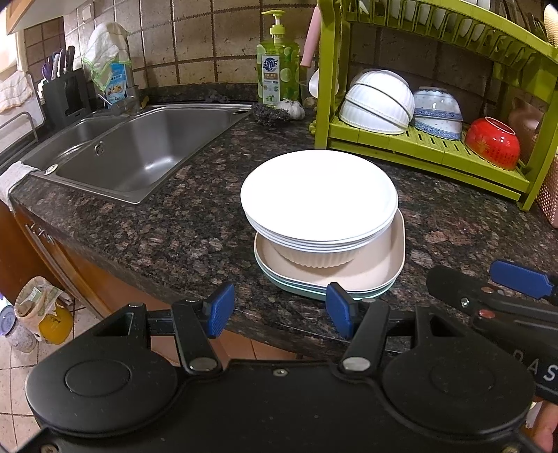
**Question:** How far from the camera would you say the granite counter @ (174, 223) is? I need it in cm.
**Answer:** 29.7 cm

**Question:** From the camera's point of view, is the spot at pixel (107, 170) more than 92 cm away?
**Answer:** Nope

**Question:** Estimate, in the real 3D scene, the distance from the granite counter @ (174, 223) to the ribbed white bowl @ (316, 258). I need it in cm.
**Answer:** 19.1 cm

